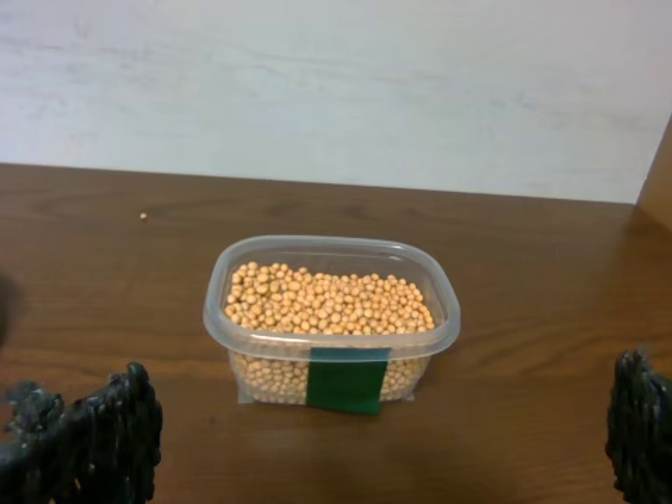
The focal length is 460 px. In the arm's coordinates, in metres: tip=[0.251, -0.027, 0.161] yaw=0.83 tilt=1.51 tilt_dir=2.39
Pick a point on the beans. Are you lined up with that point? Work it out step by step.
Beans: pixel (329, 297)
Where the gripper would land if lowered vertically: below the image
Error right in the image ≈ -0.019 m
Error up in the image ≈ 0.195 m
Image right, in the arm's axes = (cos(yaw), sin(yaw)) = (cos(0.83), sin(0.83)) = (0.675, 0.738)
Image up, in the arm's axes = (-sin(yaw), cos(yaw)) = (-0.738, 0.675)
Move = error right × image right + error up × image up = -0.019 × (0.675, 0.738) + 0.195 × (-0.738, 0.675) = (-0.157, 0.118) m
Target = tip + move = (0.251, -0.027) + (-0.157, 0.118) = (0.094, 0.091) m
Distance to move = √((-0.157)² + 0.118²) = 0.196 m
Lined up (within 0.02 m)? 0.196 ≥ 0.02, so no
